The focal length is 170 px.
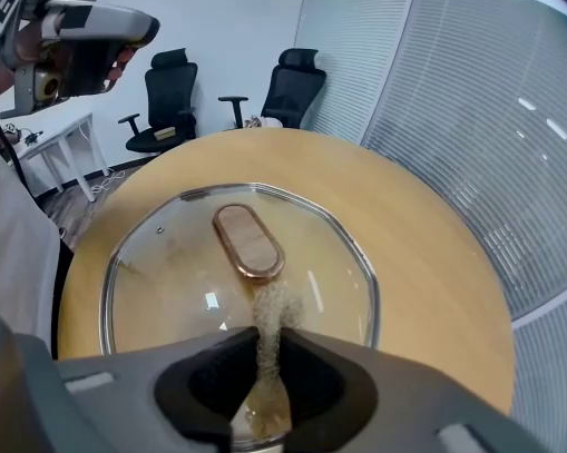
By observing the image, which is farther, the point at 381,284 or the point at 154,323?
the point at 381,284

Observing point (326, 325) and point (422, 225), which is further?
point (422, 225)

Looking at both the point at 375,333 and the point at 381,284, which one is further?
the point at 381,284

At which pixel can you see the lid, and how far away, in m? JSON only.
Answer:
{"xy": [170, 284], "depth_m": 0.147}

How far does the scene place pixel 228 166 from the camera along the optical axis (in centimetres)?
32.1

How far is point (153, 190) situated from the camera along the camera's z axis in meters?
0.236

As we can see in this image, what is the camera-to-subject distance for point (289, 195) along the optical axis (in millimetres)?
276

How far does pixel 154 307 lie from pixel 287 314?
13.3 centimetres

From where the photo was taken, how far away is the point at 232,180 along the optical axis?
28.8 cm

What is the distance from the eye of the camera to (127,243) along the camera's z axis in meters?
0.160

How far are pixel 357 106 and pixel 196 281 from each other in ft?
3.876

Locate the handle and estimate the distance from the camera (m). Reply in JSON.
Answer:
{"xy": [246, 240], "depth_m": 0.116}

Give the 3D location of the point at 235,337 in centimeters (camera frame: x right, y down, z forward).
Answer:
(-2.8, 6.5, 8.3)

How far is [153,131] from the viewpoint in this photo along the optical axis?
119.3 cm

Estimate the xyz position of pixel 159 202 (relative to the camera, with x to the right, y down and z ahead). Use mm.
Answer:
(-189, -42, 222)

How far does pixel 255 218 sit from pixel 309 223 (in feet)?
0.422

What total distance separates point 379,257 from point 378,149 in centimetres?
84.1

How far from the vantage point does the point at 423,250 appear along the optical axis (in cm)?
27.3

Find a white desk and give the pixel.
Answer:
(60, 138)

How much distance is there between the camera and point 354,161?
48.3cm
